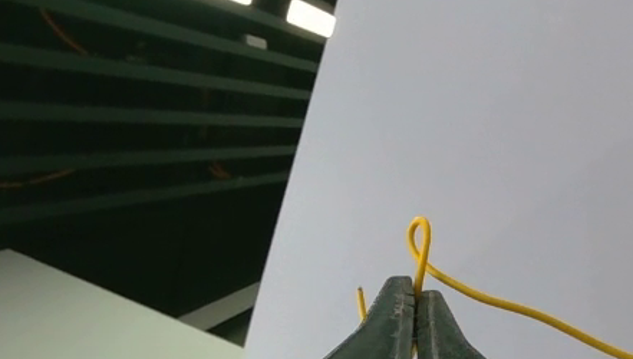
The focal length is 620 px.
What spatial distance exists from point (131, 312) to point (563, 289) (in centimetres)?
124.6

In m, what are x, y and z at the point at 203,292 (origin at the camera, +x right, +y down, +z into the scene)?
(-0.486, 0.503, 2.840)

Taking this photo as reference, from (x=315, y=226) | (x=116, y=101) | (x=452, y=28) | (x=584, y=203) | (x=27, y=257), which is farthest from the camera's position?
(x=116, y=101)

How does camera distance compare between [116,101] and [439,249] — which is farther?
[116,101]

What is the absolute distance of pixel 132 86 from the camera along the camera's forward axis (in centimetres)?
215.1

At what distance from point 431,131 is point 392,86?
0.068 meters

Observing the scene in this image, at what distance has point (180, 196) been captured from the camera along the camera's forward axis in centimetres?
248.1

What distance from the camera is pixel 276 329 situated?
0.784 m

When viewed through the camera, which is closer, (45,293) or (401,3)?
(401,3)

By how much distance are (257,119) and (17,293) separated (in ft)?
4.808

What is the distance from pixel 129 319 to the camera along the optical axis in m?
1.587

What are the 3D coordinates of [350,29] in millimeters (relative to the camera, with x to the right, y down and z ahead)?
(43, -171, 722)

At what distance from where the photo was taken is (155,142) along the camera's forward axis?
2.346m

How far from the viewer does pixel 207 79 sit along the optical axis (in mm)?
2448

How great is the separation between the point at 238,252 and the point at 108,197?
3.228ft

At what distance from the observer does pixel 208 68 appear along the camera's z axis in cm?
245.4

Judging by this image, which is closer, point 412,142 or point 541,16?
point 541,16

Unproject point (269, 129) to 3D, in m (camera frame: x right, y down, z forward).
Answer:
(-0.204, -0.228, 2.997)

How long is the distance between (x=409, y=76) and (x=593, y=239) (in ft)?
0.889

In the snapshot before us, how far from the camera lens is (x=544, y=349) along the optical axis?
25.75 inches

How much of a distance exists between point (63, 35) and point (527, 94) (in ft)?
5.057

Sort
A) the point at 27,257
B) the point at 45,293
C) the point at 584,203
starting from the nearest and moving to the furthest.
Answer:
the point at 584,203, the point at 45,293, the point at 27,257

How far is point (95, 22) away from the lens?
193.4 centimetres
